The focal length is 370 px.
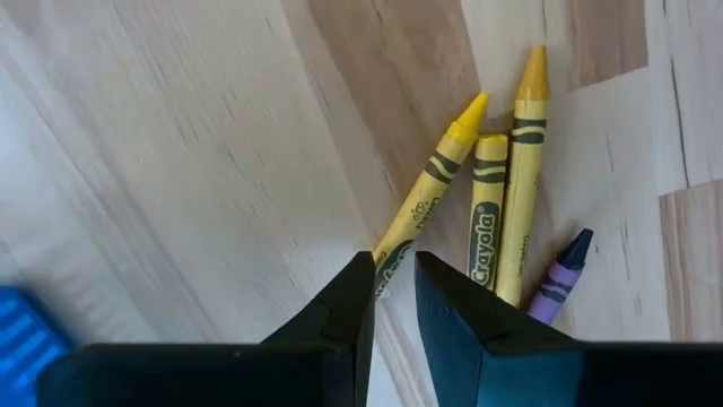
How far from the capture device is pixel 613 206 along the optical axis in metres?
0.111

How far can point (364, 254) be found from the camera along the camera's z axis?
0.338 feet

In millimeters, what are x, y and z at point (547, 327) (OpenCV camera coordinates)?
(32, 21, 63)

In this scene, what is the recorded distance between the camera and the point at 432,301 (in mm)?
86

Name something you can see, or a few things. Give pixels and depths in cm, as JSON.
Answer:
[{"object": "yellow crayon", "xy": [435, 175], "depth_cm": 10.2}]

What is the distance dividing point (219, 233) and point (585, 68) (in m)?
0.117

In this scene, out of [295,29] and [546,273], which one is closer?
[295,29]

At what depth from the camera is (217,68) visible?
0.328 feet

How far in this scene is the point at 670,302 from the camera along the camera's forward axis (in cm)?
12.2

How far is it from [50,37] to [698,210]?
194 millimetres

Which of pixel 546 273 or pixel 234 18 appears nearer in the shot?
pixel 234 18

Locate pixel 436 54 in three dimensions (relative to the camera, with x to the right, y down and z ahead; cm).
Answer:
(1.9, -4.1, 9.7)

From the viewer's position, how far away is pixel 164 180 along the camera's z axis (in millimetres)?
112

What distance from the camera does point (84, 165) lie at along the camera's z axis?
0.111 m

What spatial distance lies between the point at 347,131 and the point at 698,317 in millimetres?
135

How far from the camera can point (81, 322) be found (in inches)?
5.19

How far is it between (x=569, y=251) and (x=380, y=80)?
0.256 ft
